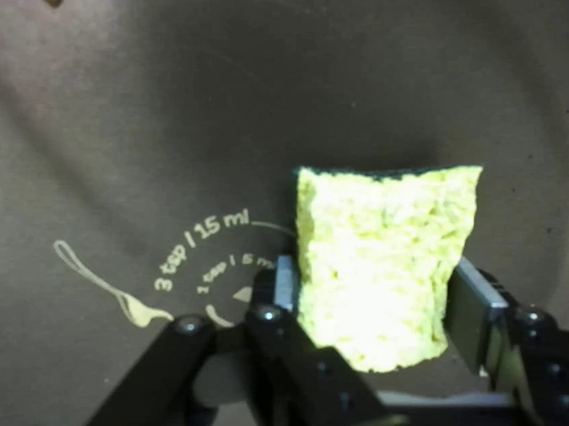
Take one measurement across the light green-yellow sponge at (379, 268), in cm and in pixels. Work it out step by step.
Actual size: about 4.6 cm
Opposite edges: (300, 270), (452, 268)
Size in the image = sqrt((452 - 300)^2 + (270 - 268)^2) = 152 px
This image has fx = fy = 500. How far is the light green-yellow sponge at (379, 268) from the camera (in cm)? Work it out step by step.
Depth = focal length * actual size / size in the image = 500 * 4.6 / 152 = 15.1 cm
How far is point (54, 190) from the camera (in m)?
0.15
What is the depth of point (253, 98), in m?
0.14
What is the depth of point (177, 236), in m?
0.16
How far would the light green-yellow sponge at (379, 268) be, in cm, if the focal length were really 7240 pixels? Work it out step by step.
Depth = focal length * actual size / size in the image = 7240 * 4.6 / 152 = 219.1 cm
